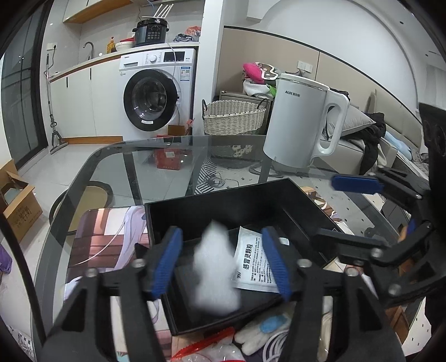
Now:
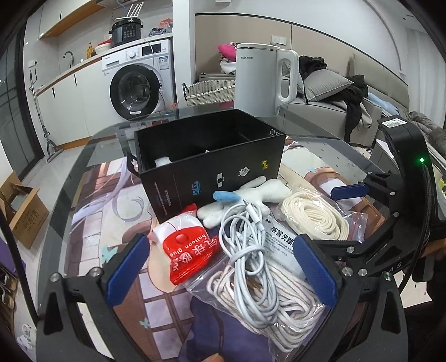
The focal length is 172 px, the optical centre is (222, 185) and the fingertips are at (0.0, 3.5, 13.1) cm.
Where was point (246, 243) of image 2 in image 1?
out of view
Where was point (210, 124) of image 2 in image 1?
[251, 196]
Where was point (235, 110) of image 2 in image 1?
[284, 182]
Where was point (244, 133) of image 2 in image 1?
[288, 210]
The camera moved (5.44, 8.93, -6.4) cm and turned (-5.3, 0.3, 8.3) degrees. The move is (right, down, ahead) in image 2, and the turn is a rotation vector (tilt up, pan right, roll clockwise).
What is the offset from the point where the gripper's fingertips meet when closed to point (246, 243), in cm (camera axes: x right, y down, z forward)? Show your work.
Same point in image 1: out of view, so can't triangulate
Depth by eye ≈ 13.0 cm
Right of the camera ≈ 1.9 cm
Down from the camera ≈ 4.6 cm
From the fingertips = (right, down, depth) − fingertips = (1.9, 4.6, 13.0) − (0.0, 3.5, 13.1) = (1.9, 1.1, -0.1) cm
Is that point where the fingertips would close? maybe
